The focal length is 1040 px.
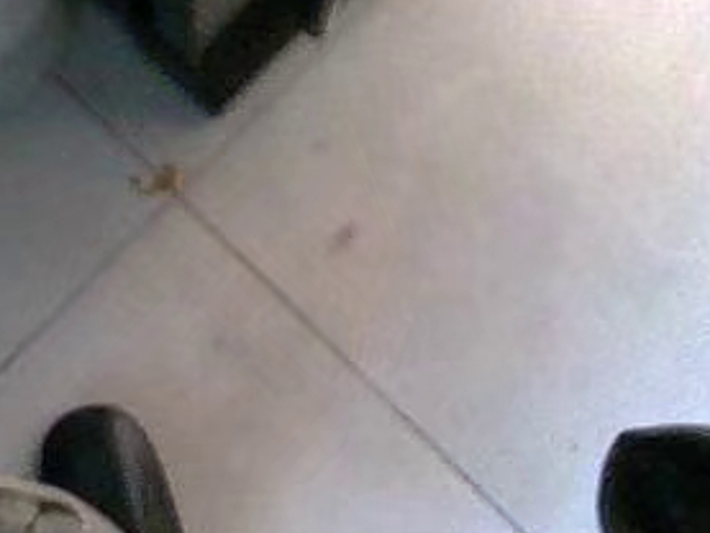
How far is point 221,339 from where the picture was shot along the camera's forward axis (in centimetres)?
61.7

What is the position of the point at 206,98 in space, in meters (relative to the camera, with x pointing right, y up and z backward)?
(-0.089, 0.098, -0.613)

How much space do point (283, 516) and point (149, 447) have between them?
0.09 meters

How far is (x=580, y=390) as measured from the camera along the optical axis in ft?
2.08

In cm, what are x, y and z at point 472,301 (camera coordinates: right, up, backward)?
(6.7, -2.2, -63.6)

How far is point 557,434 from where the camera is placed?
2.064 ft

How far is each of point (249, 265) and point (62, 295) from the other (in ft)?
0.38

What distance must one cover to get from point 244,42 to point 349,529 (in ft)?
0.94

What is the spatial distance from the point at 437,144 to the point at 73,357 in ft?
0.83

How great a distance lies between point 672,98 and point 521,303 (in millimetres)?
155

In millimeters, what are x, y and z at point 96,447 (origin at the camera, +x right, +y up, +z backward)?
(-147, -102, -569)

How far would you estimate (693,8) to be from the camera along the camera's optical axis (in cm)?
68.1

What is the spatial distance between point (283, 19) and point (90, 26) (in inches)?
4.83

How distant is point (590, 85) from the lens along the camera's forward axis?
664 millimetres

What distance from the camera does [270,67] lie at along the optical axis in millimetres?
641

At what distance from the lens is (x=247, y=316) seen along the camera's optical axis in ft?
2.04

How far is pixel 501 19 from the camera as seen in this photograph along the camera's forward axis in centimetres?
66.3

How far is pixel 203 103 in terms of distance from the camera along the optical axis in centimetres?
62.4
